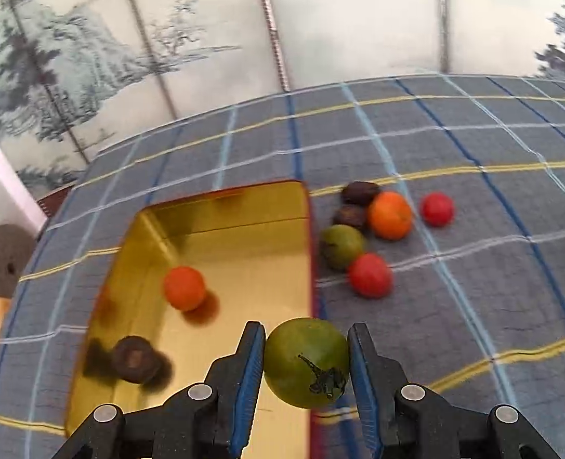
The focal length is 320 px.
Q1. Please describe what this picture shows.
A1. A black and blue gripper holds a round green object beside a shallow, gold-lined box on a checked cloth, with several round red, orange, green and dark brown items nearby and a painted panelled screen behind.

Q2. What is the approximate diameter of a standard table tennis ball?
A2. A standard table tennis ball is 40 millimetres in diameter.

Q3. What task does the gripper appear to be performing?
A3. It appears to be moving round, fruit-like items between the tabletop and a shallow box.

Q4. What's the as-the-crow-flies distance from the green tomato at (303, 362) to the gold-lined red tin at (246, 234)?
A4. It comes to 8.8 inches.

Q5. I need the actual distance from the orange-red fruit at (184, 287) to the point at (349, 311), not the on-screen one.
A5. Approximately 5.3 inches.

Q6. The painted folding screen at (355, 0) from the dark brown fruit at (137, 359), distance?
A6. Looks like 36.3 inches.

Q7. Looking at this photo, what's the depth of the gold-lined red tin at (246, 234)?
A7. The gold-lined red tin at (246, 234) sits about 12.4 inches away.

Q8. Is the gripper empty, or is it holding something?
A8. Holding a round green object

